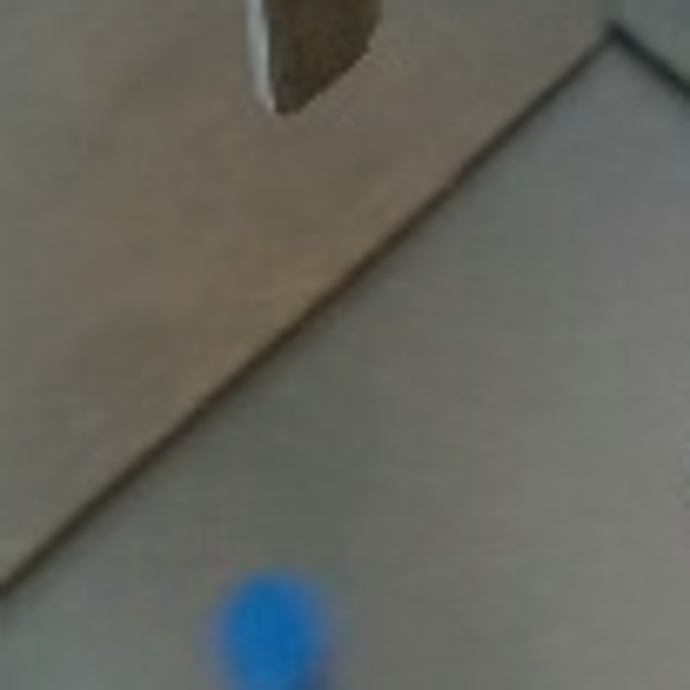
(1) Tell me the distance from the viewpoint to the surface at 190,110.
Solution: approx. 36.3 cm
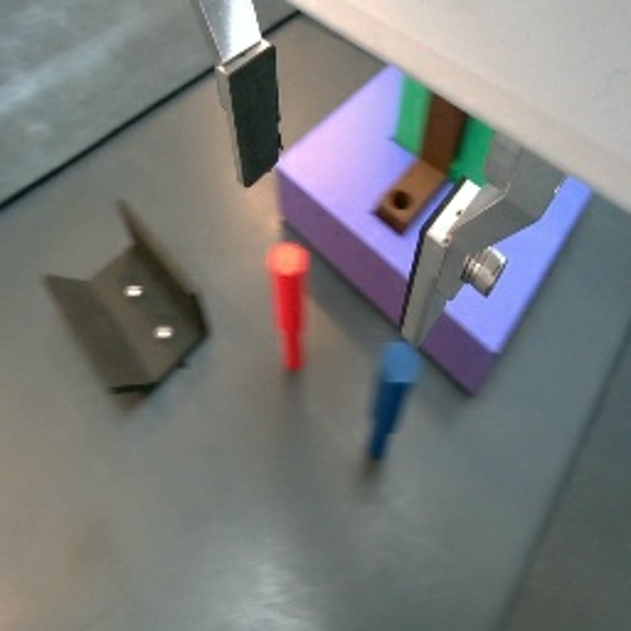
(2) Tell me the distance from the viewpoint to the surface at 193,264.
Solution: approx. 38.5 cm
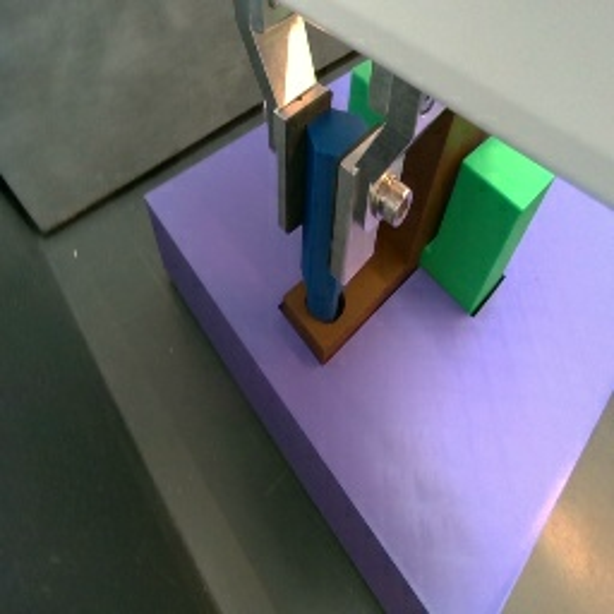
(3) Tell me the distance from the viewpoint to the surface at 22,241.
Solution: approx. 24.8 cm
